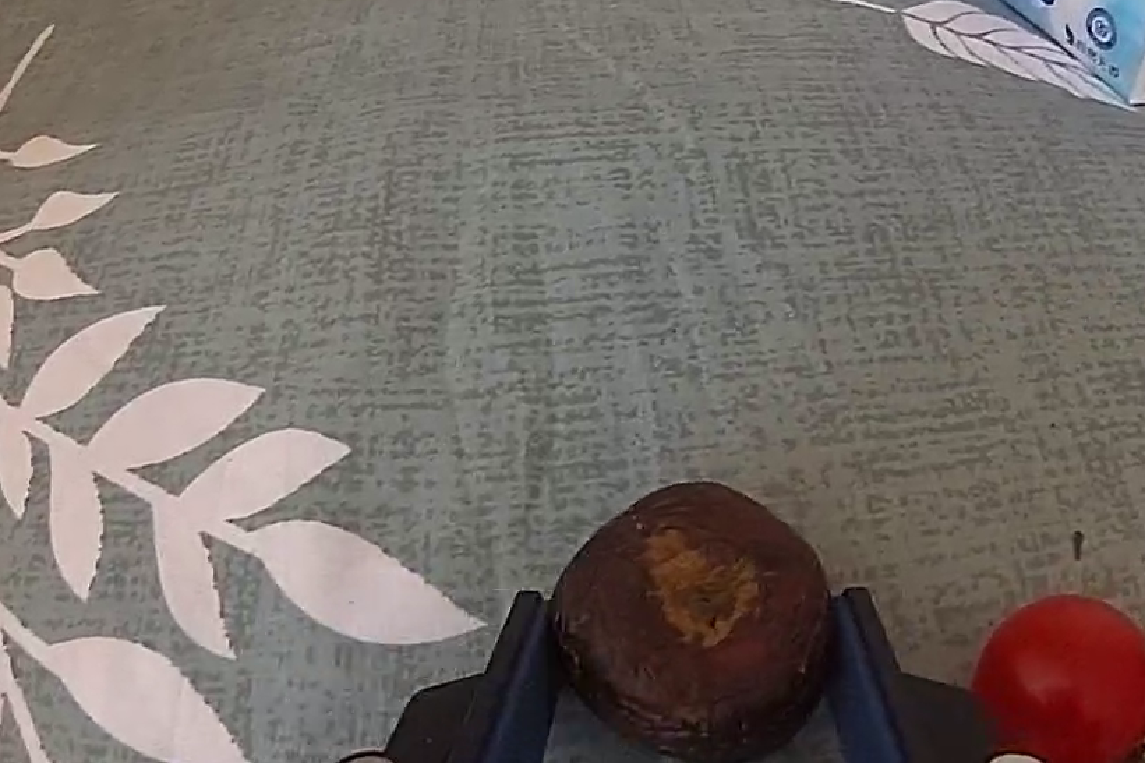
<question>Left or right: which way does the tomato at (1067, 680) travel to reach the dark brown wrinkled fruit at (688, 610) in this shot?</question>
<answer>Left</answer>
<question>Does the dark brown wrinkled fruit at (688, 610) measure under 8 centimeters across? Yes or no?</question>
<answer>Yes</answer>
